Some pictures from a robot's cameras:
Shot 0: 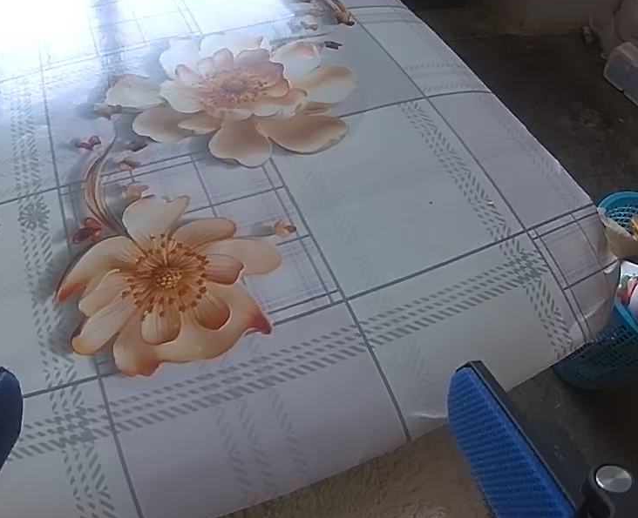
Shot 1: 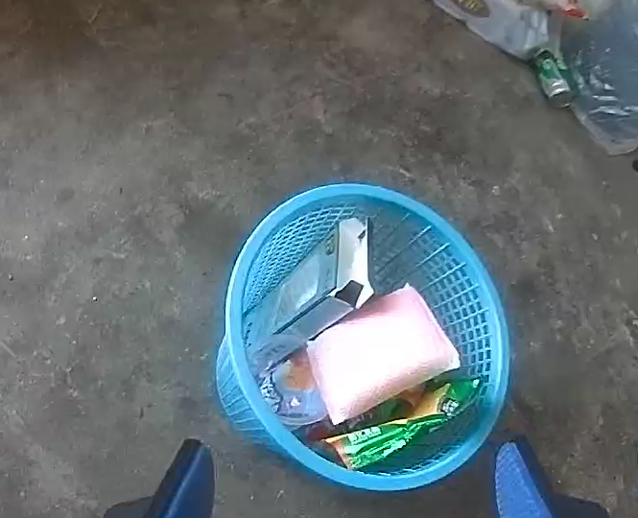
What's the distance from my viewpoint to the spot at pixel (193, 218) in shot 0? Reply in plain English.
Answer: The depth is 225 millimeters.
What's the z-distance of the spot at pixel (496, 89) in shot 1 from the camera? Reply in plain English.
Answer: Approximately 974 millimeters.
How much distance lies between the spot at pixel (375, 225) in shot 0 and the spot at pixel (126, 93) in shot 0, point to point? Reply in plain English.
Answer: Somewhere around 148 millimeters.
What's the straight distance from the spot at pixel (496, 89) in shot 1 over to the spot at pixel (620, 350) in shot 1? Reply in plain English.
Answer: 495 millimeters or so.
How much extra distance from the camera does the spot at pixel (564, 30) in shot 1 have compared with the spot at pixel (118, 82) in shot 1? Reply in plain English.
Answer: The spot at pixel (564, 30) in shot 1 is farther by 322 millimeters.
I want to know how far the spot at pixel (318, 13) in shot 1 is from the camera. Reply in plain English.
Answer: 870 millimeters, roughly.
